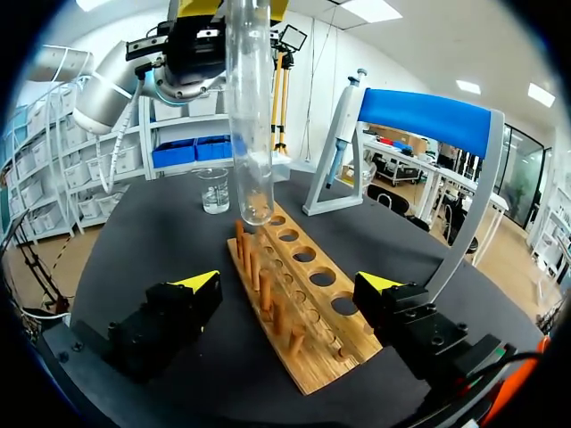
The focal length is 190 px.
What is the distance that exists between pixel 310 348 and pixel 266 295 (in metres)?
0.070

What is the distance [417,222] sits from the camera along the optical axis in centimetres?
132.2

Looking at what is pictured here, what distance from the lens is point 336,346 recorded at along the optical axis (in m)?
0.143

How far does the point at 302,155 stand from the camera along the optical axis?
2711mm

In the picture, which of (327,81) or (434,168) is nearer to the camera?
(434,168)

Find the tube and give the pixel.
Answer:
(248, 107)

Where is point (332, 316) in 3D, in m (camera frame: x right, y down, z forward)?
(0.029, 0.072, 0.108)

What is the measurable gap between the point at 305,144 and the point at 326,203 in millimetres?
2419

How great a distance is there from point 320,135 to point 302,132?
1.099ft

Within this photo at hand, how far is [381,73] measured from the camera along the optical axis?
261.7cm

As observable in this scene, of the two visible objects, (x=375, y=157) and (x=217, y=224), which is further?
(x=375, y=157)

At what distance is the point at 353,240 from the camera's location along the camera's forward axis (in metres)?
0.323

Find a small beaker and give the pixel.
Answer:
[215, 189]

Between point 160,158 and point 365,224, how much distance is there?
5.643 ft

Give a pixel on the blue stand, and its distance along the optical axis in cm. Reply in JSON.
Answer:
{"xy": [428, 111], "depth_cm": 17.6}

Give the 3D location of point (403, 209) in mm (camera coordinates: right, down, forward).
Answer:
(703, 4, 1003)

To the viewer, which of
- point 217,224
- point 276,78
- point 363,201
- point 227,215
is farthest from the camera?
point 276,78

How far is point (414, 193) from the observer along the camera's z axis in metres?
2.744

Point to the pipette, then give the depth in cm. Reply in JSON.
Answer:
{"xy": [343, 125], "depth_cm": 27.9}

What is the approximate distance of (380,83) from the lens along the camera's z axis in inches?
106.95

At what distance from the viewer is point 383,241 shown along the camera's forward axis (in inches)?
12.60

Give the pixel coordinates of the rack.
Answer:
(312,375)
